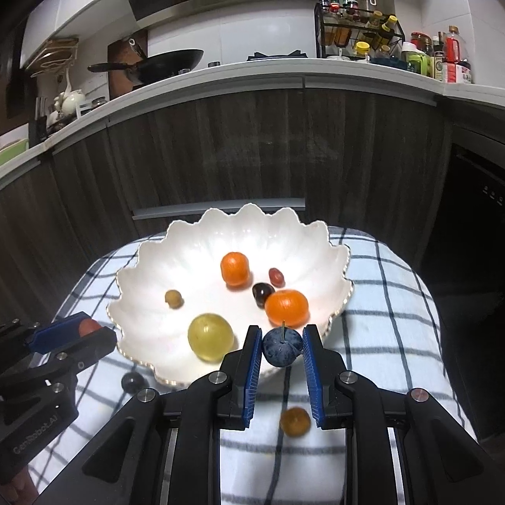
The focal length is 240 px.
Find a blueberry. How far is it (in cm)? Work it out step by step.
Pixel: (281, 351)
Edge pixels: (267, 360), (296, 331)
Size in the image = √((296 - 267)² + (360 - 331)²) = 41 px
Actual size ≈ 2.0 cm
Depth = focal length · actual size / size in the image = 240 · 2.0 / 41 = 11.7 cm
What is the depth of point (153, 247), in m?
0.311
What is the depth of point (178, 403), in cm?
6.8
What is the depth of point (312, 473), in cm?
14.3
